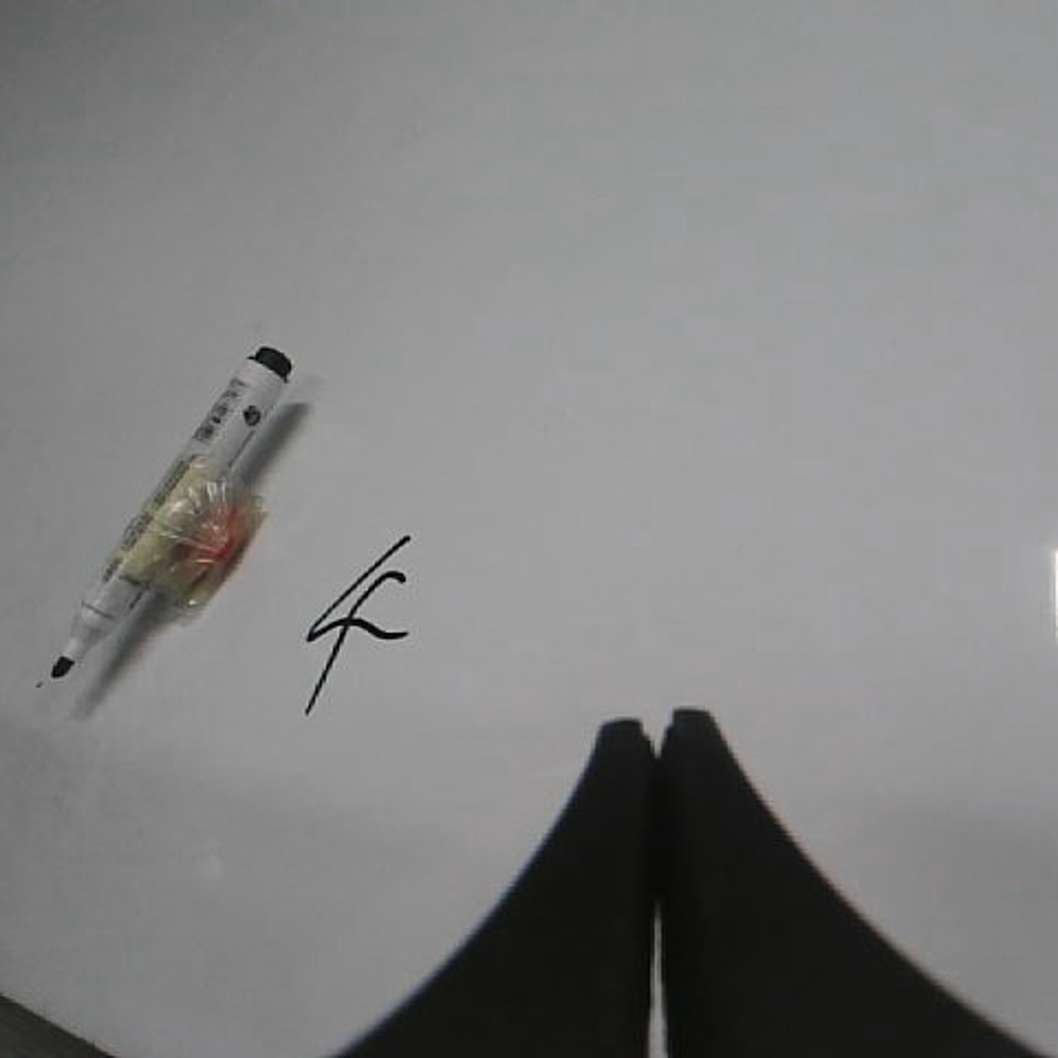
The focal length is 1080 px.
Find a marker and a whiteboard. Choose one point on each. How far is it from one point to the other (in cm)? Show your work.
Marker: at (250, 395), depth ≈ 38.7 cm
Whiteboard: at (741, 336), depth ≈ 33.0 cm
Gap across the image ≈ 17.2 cm
Depth gap = 38.7 − 33.0 = 5.7 cm
Distance = √(gap across the image² + depth gap²) = √(17.2² + 5.7²) = 18.1 cm
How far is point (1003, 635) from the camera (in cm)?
25.4
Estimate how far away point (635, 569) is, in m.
0.30
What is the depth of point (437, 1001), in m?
0.07
